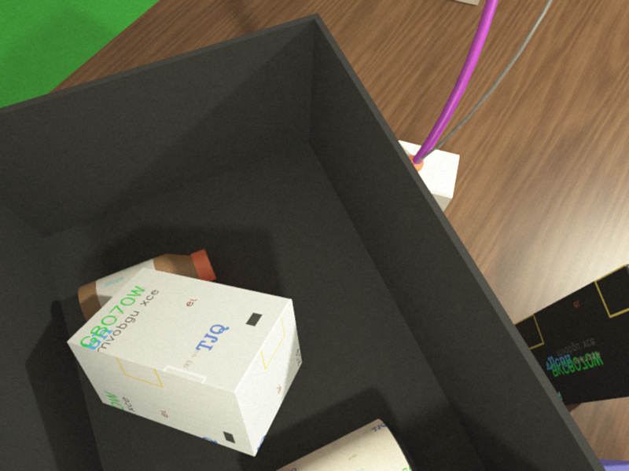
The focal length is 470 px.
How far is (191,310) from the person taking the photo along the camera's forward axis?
0.326m

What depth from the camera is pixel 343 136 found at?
411mm

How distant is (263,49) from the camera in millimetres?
373

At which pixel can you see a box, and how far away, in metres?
[193, 355], 0.293 metres

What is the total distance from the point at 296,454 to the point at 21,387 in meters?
0.215

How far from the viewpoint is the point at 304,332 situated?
0.436m

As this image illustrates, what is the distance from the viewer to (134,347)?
11.93 inches

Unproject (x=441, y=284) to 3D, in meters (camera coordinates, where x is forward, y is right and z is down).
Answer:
(0.335, 0.091, 0.035)

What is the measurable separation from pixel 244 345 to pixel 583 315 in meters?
0.222

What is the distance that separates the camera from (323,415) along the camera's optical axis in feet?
1.335

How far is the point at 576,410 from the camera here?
0.419 meters

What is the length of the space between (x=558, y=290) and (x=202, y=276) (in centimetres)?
34.7

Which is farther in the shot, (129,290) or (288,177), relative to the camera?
(288,177)

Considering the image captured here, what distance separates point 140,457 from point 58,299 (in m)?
0.164

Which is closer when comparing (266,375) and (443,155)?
(266,375)

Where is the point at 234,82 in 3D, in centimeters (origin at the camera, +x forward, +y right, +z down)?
(39.2, -6.7, -12.8)

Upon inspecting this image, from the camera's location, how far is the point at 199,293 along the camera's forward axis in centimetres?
34.0
